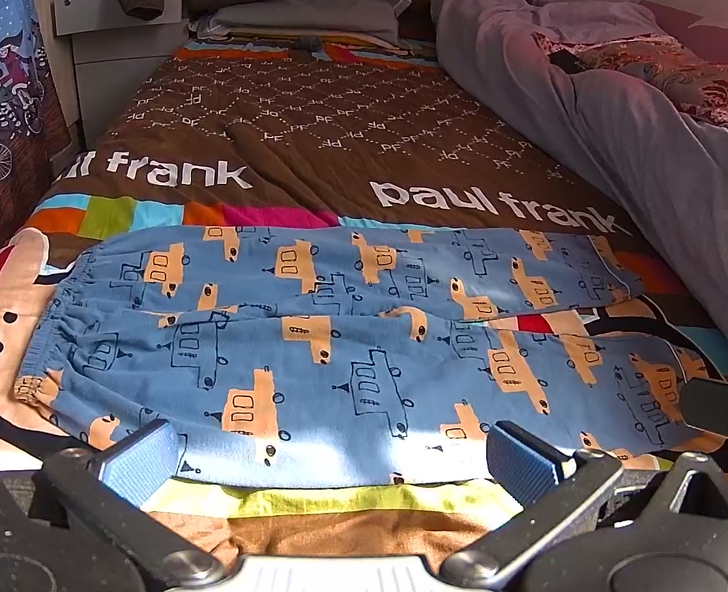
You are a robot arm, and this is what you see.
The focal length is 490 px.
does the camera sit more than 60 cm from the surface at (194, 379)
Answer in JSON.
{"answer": false}

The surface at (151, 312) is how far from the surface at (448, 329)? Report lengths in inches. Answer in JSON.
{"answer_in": 10.7}

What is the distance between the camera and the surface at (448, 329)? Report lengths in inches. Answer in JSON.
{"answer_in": 18.0}

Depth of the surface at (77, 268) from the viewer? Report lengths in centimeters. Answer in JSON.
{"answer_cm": 42.1}

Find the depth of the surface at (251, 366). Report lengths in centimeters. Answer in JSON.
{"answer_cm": 38.4}

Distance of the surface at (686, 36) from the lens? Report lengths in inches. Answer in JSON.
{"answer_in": 43.8}

